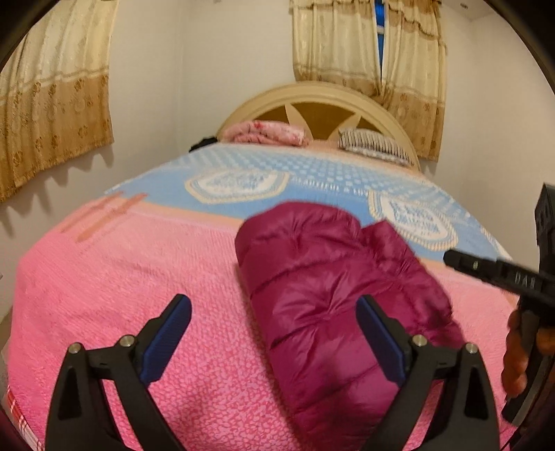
**Where along the depth axis is point (349,98), counting from the camera (metres)?**
About 1.419 meters.

**How far is point (191,103) from me, looking through this camera (metres)?**
About 1.757 meters.

**What's the depth of point (251,239) in this frame (metres)?**
About 0.270 meters.

**How far does point (246,210) lie from the point of view of this shot (metres)?**
About 0.499 meters.

